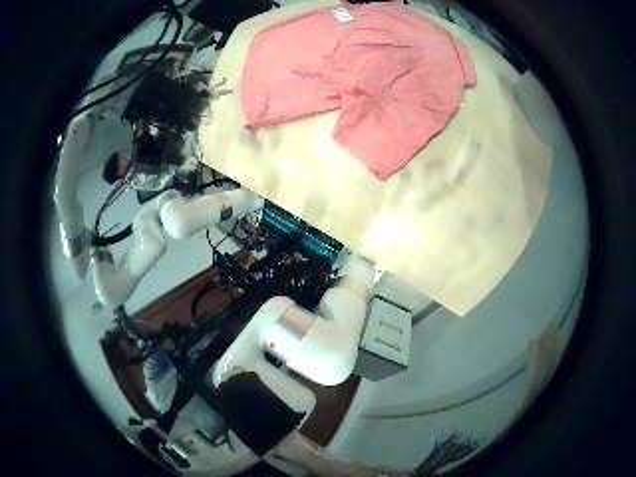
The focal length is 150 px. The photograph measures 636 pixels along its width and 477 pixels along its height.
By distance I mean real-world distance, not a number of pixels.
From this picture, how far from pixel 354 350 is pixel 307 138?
17.15 inches

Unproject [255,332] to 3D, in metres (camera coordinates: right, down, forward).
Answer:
(-0.087, 0.147, 0.190)

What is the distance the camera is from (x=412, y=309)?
3.629ft

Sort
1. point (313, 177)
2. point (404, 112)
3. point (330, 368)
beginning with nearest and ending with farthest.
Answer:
point (330, 368) → point (404, 112) → point (313, 177)

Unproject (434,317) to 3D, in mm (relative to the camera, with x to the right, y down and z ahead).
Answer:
(924, 633, 853)

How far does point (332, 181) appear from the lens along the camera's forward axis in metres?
0.340

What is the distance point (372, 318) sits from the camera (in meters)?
1.006

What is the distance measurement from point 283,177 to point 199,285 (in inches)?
63.67

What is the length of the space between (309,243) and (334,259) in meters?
0.102

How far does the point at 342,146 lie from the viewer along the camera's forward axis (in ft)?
0.955

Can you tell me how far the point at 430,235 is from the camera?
10.80 inches

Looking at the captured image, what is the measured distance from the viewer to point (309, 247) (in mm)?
511

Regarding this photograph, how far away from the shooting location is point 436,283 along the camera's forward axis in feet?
0.974

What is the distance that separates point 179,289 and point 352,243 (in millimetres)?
1715

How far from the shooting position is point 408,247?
307 mm

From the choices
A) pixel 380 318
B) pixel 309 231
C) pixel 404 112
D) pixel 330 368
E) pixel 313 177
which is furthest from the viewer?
pixel 380 318

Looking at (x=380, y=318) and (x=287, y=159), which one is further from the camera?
(x=380, y=318)

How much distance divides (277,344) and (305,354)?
4.2 centimetres

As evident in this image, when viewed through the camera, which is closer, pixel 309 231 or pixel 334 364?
pixel 334 364

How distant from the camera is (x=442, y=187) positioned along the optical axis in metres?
0.231

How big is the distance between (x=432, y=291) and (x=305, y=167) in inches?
17.97

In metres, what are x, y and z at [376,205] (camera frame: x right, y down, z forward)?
(0.138, -0.063, 0.312)

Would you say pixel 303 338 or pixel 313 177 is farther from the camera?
pixel 313 177
